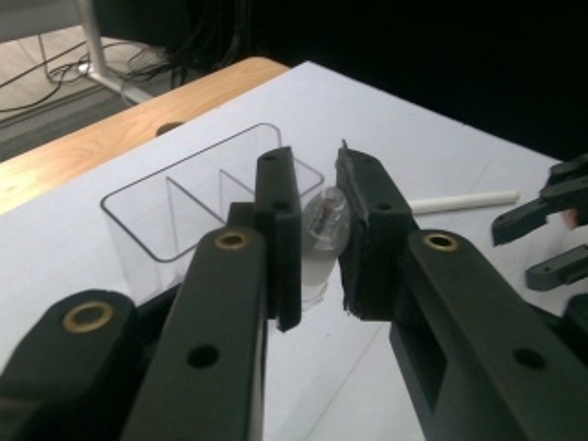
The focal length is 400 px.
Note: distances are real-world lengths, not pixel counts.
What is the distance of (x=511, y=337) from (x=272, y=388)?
215mm

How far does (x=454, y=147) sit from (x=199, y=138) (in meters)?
0.296

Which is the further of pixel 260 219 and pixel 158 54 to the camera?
pixel 158 54

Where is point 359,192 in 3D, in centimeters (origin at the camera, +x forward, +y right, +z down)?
(9.7, 1.6, -0.7)

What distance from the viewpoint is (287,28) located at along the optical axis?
1.304 meters

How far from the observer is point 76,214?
0.336 meters

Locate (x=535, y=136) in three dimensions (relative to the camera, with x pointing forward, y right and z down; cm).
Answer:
(94.0, 56.6, -19.6)

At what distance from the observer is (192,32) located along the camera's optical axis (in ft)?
5.375

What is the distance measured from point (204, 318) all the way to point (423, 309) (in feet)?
0.129

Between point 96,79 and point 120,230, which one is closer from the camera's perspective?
point 120,230

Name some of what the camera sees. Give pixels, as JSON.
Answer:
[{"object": "small clear capped tube", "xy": [322, 223]}]

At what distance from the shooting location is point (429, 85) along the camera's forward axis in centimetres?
105.0

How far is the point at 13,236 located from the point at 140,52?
194.5cm

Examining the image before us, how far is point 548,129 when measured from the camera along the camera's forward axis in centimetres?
91.8

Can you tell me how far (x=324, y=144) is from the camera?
17.75 inches

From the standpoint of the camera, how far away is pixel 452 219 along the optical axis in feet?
1.252

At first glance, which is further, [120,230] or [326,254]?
[120,230]

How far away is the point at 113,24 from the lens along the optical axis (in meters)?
1.742
